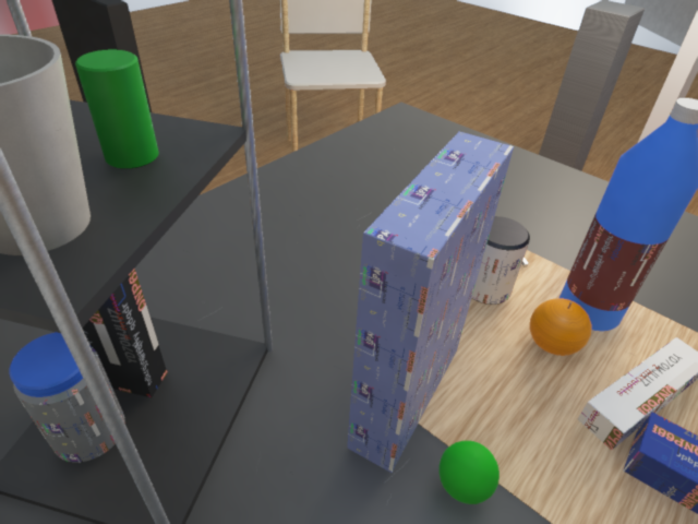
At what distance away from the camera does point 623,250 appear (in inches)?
24.38

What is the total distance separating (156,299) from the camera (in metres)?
0.72

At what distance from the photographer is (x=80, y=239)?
329 mm

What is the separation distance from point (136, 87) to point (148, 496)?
1.023 ft

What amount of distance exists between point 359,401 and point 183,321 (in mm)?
313

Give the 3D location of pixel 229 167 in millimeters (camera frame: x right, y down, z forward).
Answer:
(-587, -464, 2487)

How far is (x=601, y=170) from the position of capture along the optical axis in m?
2.61

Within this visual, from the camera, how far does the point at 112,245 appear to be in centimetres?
32.6

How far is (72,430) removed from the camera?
0.48 metres

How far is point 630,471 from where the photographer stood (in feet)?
1.78

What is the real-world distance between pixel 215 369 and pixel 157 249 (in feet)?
0.91

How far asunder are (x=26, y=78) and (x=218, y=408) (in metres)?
0.42

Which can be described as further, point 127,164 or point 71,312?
point 127,164

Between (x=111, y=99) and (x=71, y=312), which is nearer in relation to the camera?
(x=71, y=312)

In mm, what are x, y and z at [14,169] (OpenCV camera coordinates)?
(-182, -50, 275)

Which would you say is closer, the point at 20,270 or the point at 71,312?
the point at 71,312

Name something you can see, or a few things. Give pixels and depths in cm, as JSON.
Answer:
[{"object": "ball", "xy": [469, 472], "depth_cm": 48.5}, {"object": "can", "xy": [501, 261], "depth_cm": 67.9}, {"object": "cylinder", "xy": [118, 107], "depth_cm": 36.4}, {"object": "box", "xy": [640, 393], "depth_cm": 58.5}]

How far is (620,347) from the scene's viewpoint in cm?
68.5
